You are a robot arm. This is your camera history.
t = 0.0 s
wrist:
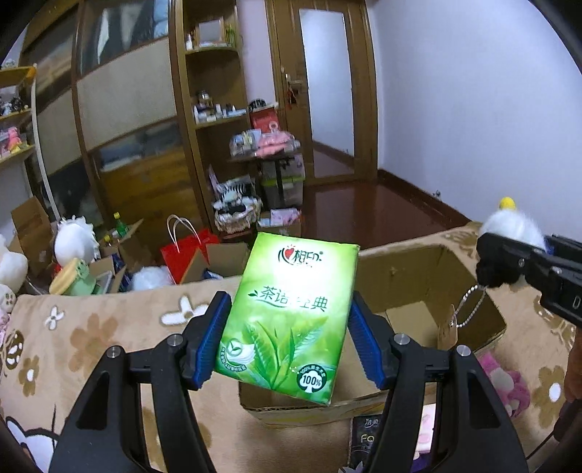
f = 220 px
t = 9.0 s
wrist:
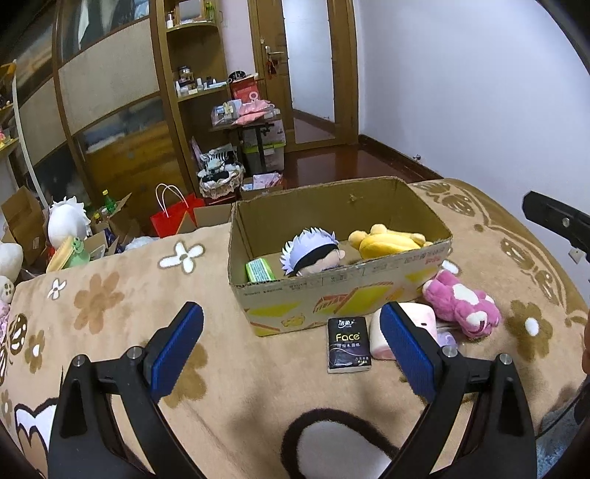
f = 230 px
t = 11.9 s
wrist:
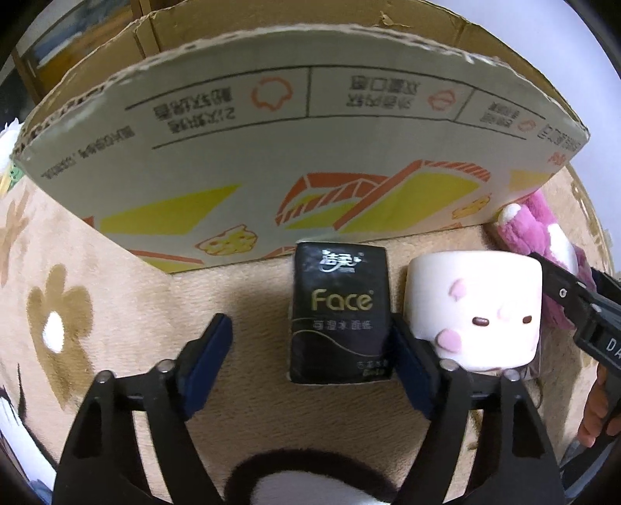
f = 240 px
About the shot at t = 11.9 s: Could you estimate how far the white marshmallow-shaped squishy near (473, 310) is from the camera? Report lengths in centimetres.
The depth is 7.3 cm.
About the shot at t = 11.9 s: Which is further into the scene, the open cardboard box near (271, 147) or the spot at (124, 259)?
The spot at (124, 259) is the more distant one.
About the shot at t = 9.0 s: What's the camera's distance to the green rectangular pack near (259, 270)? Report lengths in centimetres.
About 26.9 cm from the camera.
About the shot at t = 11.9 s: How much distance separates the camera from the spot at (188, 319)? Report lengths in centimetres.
That's 11.4 cm.
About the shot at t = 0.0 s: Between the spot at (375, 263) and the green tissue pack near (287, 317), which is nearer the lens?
I'd say the green tissue pack near (287, 317).
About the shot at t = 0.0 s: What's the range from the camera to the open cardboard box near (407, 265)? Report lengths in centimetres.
The depth is 24.4 cm.
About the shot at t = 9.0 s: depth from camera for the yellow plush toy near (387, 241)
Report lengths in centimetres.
Looks like 24.3 cm.
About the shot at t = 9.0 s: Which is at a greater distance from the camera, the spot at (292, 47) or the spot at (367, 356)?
Probably the spot at (292, 47).
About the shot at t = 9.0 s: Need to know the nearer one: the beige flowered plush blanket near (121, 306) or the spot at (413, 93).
The nearer one is the beige flowered plush blanket near (121, 306).
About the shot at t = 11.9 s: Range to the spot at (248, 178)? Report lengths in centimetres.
6.1 cm, roughly.
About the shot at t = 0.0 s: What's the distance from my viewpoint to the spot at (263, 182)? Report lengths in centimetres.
I'd estimate 146.0 cm.
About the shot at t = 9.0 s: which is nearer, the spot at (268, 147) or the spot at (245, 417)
the spot at (245, 417)
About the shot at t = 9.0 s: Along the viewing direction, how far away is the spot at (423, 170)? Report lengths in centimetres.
Depth: 141.6 cm.
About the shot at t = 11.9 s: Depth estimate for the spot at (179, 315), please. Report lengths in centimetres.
Roughly 11.5 cm from the viewpoint.
